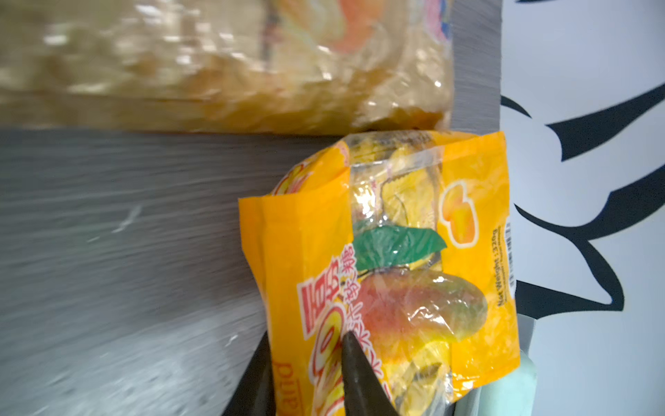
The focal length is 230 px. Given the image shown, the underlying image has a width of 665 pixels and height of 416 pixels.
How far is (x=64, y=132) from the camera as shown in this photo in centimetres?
8.5

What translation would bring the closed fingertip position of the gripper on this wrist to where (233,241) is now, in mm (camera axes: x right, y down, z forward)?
(-41, -36, 22)

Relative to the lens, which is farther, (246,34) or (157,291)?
(157,291)

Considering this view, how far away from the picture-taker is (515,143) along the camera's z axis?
0.30 metres

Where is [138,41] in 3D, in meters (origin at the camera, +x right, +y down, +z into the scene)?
(-0.047, -0.042, 0.061)

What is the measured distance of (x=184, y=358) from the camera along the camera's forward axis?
0.357ft

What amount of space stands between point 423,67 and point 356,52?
0.04 meters

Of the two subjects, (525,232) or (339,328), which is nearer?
(339,328)

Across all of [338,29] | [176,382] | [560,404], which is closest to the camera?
[338,29]

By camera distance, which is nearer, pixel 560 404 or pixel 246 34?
pixel 246 34

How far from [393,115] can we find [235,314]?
5.01 inches

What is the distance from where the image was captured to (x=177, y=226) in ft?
0.34

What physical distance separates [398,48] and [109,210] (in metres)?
0.14

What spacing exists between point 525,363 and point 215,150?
337 mm

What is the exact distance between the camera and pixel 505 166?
0.456ft

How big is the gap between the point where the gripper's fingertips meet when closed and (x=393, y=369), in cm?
4.3

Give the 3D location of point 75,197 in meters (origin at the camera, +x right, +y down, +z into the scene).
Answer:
(-0.091, -0.005, 0.087)

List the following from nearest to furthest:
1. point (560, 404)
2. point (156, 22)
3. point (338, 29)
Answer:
point (156, 22) < point (338, 29) < point (560, 404)

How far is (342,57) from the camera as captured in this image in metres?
0.09

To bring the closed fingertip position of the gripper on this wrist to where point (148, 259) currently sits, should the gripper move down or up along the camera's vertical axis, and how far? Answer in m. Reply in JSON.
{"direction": "up", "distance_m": 0.031}

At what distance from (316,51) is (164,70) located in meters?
0.05

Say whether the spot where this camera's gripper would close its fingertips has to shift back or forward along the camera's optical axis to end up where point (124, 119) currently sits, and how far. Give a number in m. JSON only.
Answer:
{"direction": "back", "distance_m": 0.021}

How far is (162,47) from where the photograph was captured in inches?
2.52

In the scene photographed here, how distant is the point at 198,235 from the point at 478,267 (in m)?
0.15

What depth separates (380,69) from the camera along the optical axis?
0.10 m

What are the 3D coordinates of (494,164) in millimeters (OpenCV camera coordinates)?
(103, -25, 136)

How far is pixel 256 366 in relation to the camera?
6.4cm
